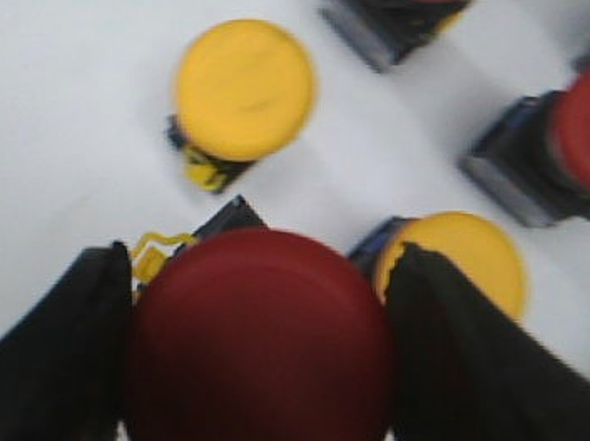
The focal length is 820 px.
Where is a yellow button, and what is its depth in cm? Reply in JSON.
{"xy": [246, 77], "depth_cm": 21.5}
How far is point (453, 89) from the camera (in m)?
0.297
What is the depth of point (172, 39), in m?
0.293
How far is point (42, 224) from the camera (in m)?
0.276
